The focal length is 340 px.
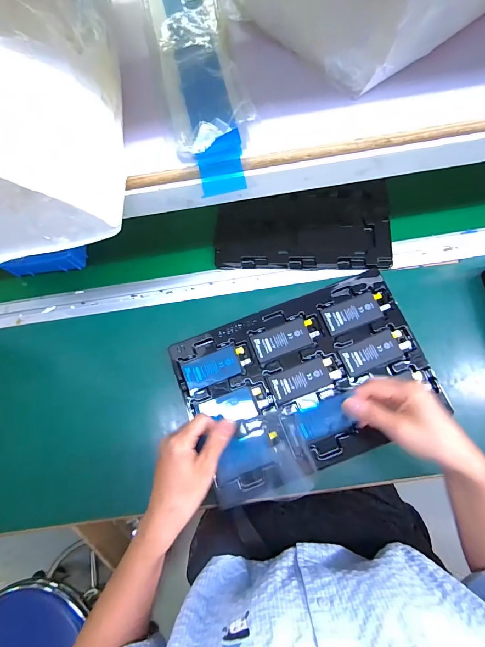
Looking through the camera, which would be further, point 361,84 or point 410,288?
point 410,288

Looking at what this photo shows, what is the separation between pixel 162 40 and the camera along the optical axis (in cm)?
35.6

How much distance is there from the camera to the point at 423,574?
337 millimetres

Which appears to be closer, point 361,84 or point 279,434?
point 361,84

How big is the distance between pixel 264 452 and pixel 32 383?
1.577 feet

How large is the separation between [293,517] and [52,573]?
33.24 inches

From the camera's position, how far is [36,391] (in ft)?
2.154

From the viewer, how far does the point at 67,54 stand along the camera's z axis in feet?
0.799

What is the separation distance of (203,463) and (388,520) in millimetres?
324

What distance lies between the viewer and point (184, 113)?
33.2cm

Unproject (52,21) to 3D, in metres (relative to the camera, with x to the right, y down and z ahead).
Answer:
(-0.134, -0.213, 0.239)

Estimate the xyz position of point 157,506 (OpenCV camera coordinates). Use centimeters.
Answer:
(-8.6, 18.5, 34.3)

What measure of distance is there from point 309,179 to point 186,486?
34.3 cm

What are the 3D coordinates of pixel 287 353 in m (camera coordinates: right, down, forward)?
(0.065, 0.044, 0.487)

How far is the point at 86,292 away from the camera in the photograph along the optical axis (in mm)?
557

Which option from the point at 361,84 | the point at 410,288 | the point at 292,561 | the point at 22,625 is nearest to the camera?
the point at 361,84

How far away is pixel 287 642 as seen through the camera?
0.841 feet

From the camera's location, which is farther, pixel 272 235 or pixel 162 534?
pixel 272 235

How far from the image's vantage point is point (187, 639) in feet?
0.990

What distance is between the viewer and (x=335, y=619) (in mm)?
273

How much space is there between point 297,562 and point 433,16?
530 millimetres

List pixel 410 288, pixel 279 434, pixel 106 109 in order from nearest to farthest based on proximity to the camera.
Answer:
pixel 106 109 < pixel 279 434 < pixel 410 288

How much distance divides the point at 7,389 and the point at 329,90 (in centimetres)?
68.9
